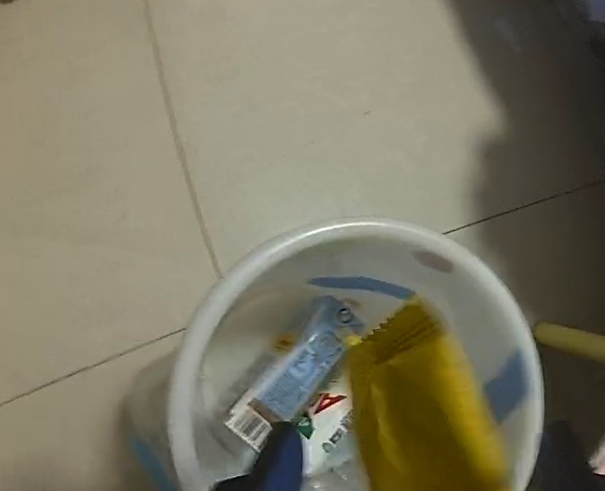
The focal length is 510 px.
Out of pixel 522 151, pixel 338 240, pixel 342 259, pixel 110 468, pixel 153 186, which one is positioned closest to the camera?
pixel 338 240

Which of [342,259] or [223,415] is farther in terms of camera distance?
[223,415]

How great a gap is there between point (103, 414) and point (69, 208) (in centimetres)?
21.9

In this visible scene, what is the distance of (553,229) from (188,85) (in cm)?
51.7

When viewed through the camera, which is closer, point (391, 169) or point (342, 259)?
point (342, 259)

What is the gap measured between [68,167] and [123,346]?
0.206 metres

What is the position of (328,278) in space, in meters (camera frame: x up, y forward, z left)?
(-0.020, 0.311, -0.016)

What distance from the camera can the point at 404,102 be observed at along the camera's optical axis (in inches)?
25.07

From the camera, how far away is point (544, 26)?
73.7 centimetres

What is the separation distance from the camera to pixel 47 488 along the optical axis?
0.449 meters

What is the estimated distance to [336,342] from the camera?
35.0 centimetres

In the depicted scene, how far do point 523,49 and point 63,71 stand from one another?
2.165 ft

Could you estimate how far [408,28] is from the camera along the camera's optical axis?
668 mm

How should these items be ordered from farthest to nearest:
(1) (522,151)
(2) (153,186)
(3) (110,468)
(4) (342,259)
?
(1) (522,151) > (2) (153,186) > (3) (110,468) > (4) (342,259)

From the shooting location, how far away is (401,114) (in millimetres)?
632

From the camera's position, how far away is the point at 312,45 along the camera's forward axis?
24.67 inches

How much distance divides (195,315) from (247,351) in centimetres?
16.3

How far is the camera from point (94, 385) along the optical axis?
0.487 meters

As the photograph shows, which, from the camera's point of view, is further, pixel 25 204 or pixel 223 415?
pixel 25 204

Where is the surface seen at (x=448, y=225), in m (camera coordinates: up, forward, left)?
(0.026, 0.612, -0.178)

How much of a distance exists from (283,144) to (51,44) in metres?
0.336

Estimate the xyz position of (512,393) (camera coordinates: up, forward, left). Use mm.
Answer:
(-81, 253, -113)

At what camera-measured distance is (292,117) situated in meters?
0.599
